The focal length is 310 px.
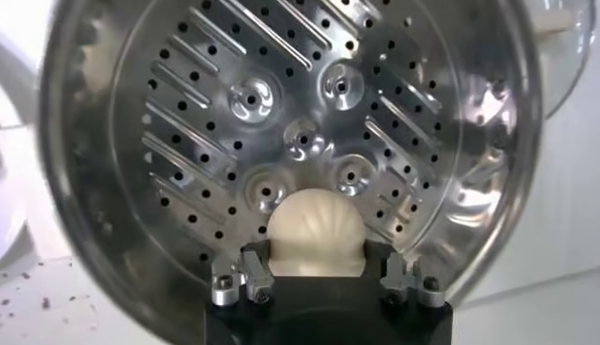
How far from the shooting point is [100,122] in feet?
0.639

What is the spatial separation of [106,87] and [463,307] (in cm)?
54.6

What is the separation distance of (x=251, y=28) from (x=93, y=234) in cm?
16.8

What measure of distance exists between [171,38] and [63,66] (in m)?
0.079

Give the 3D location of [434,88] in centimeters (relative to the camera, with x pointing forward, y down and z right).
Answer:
(25.3, -6.9, 11.1)

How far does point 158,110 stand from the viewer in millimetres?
222

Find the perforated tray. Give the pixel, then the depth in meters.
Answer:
[281,102], 0.236 meters

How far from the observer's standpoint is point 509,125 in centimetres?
21.7

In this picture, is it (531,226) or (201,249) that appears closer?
(201,249)

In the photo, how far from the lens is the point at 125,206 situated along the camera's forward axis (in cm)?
21.1

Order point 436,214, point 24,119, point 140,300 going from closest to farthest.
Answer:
point 140,300
point 436,214
point 24,119

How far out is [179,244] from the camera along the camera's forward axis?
23.2 centimetres

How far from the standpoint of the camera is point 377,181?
261 millimetres

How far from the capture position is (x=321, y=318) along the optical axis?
0.425 feet

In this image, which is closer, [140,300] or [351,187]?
[140,300]

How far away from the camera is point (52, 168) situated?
0.158 meters

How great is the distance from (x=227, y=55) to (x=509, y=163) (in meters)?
0.215

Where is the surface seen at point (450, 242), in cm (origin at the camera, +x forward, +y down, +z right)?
(24.0, 5.4, 11.8)
